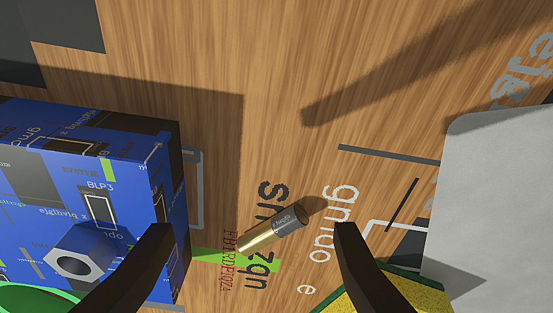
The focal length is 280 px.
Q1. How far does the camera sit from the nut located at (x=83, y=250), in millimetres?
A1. 131mm, roughly.

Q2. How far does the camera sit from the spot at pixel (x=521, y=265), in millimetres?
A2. 187mm, roughly.

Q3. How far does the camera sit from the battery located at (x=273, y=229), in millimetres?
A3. 166mm, roughly.

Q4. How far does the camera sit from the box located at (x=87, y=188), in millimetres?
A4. 123mm, roughly.

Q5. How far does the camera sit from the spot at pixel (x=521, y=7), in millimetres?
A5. 102mm, roughly.

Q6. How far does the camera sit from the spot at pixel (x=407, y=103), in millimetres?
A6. 127mm, roughly.

